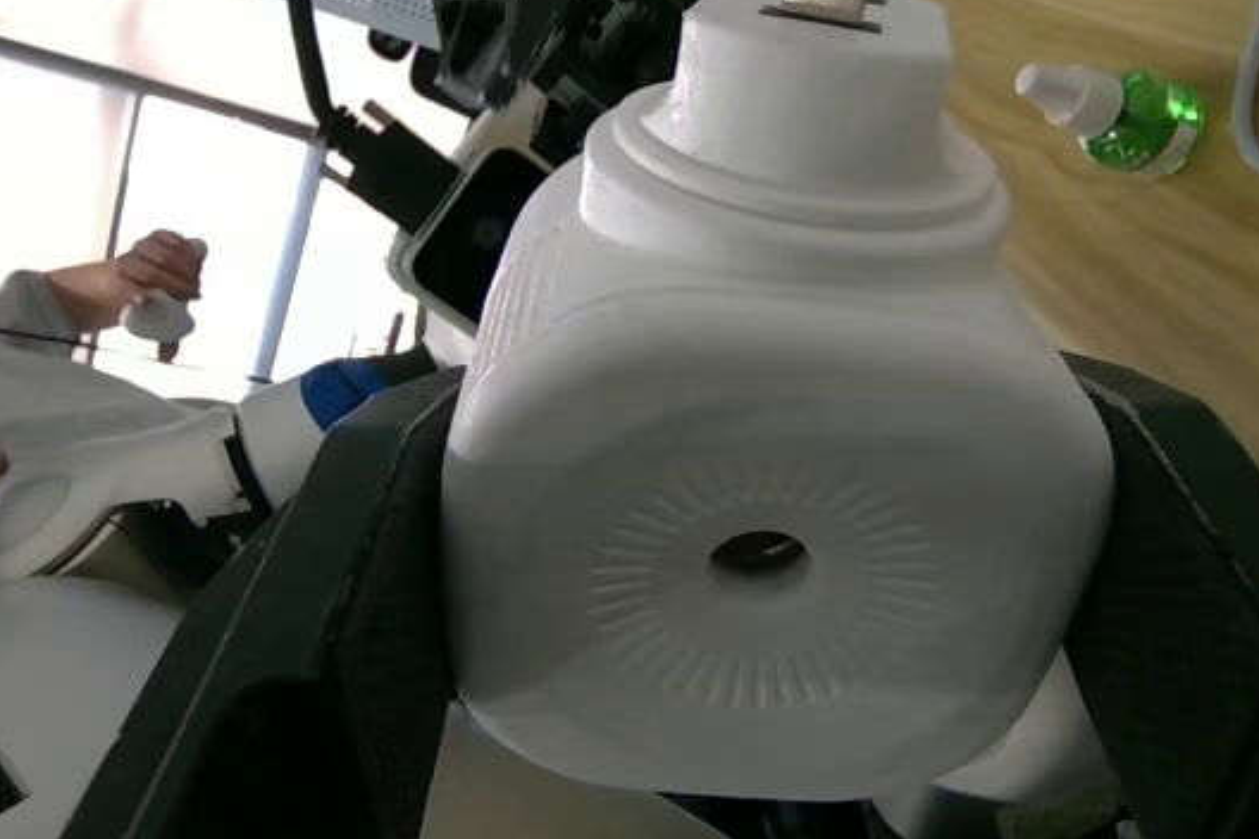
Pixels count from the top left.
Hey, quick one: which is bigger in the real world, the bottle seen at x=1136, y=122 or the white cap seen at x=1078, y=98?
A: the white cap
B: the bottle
B
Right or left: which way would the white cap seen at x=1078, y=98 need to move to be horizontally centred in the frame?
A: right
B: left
B
